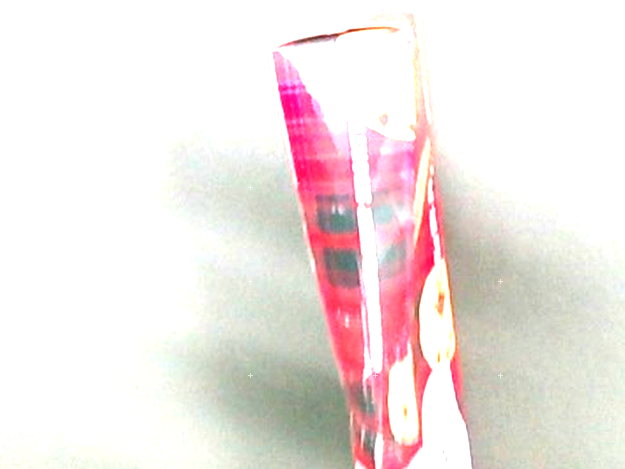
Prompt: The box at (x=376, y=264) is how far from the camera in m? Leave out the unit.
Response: 0.213

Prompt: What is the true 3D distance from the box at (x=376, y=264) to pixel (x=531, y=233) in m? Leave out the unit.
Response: 0.107

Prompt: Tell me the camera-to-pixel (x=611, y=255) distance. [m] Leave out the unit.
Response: 0.289

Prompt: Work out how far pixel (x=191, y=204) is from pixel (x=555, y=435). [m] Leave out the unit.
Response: 0.200

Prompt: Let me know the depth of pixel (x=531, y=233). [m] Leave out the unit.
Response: 0.290

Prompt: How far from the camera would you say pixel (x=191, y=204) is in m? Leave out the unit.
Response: 0.300

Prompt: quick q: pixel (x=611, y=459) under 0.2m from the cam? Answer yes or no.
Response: No.

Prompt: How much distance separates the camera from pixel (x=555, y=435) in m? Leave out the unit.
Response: 0.318

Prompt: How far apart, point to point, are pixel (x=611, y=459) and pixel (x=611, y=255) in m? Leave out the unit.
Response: 0.104

